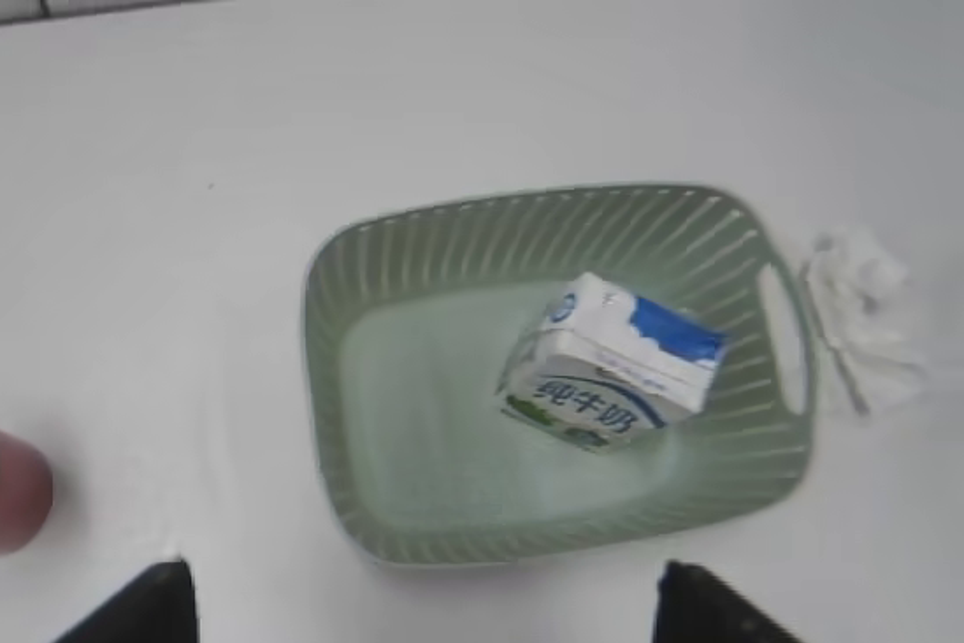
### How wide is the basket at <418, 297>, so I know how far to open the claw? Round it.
About 23 centimeters

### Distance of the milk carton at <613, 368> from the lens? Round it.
About 35 centimeters

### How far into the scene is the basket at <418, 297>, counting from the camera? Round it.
About 46 centimeters

